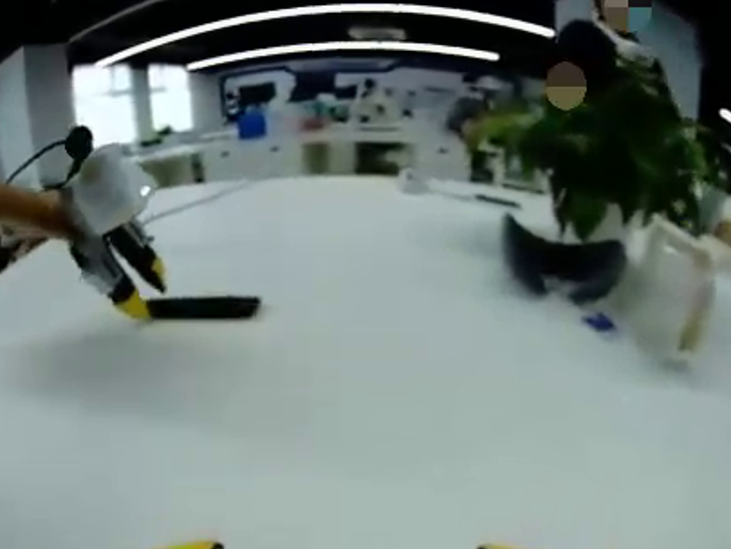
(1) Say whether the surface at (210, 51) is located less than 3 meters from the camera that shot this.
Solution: No.
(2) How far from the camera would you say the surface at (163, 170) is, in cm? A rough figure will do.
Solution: 286 centimeters.
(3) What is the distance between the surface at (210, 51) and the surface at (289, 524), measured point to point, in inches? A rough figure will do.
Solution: 228 inches.
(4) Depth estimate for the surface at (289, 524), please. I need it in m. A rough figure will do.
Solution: 0.18 meters.
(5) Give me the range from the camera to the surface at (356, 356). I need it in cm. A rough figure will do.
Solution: 33 centimeters.
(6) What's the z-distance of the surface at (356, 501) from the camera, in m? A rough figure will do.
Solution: 0.20 meters.
